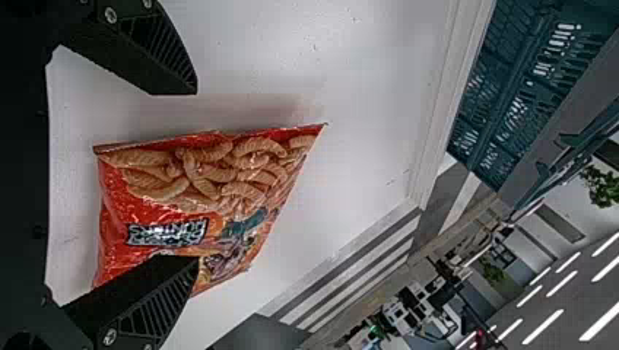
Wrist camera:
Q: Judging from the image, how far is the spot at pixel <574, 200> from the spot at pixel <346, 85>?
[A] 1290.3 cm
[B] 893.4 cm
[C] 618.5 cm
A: A
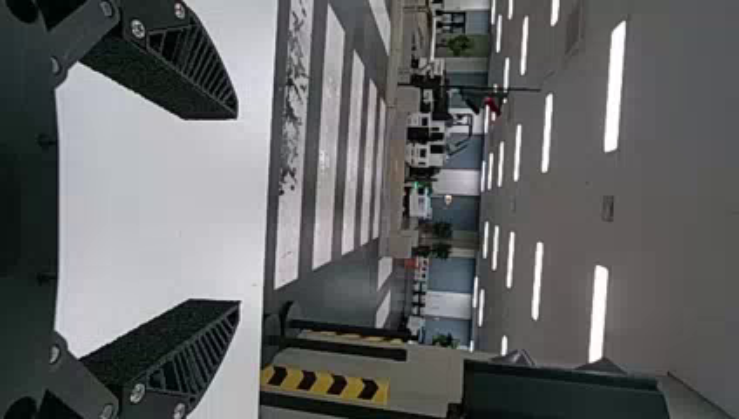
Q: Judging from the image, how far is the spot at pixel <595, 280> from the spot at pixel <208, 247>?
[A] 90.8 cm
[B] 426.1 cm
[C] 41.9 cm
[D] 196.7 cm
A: B
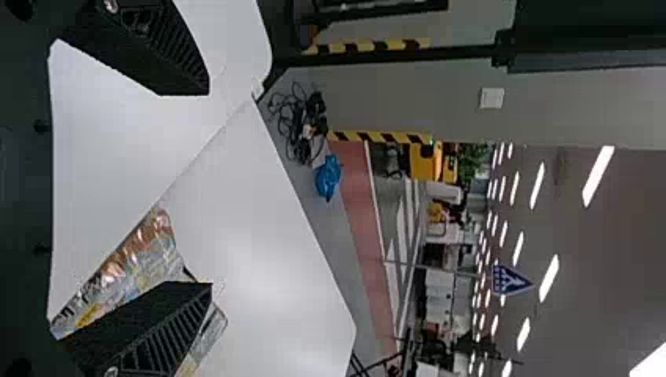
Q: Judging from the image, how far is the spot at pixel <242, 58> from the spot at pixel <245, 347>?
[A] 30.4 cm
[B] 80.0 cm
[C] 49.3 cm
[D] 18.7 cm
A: C
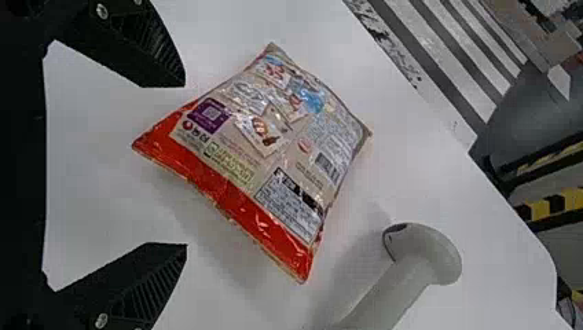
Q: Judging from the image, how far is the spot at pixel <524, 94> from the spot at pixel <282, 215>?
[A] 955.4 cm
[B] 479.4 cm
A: B
